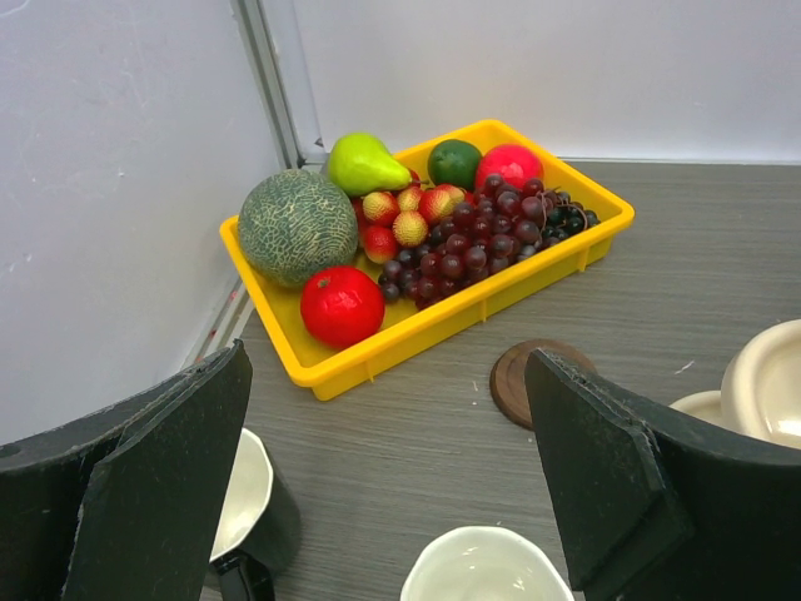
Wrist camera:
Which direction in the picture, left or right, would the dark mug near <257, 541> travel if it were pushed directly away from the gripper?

left

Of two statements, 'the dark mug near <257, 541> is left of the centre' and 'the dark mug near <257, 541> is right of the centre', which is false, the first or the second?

the second

